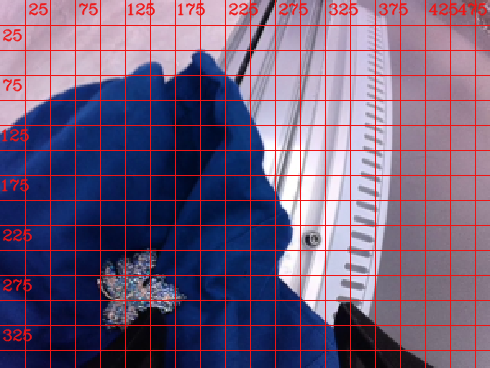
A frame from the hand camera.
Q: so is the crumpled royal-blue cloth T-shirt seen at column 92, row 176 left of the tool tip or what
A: yep
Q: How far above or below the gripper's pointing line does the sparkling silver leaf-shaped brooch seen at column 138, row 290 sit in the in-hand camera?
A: up by 0.4 cm
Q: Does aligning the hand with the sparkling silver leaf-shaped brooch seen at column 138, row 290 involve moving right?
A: nope
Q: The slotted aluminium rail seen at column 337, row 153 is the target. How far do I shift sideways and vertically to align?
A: right by 6.4 cm; up by 2.9 cm
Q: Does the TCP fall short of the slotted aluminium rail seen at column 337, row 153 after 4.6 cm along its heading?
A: yep
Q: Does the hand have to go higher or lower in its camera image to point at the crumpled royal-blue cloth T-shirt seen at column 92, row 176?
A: up
